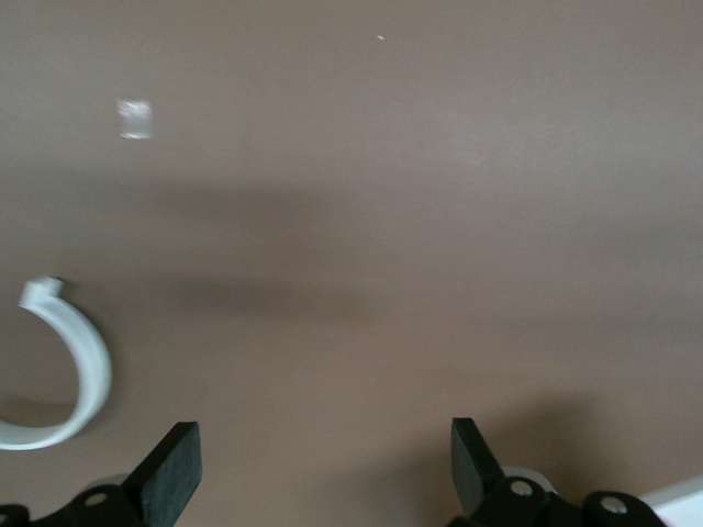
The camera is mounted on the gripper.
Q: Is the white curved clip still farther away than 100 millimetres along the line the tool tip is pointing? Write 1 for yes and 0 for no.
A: 1
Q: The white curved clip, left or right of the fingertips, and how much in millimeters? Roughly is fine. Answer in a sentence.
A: I'd say 275 millimetres left.
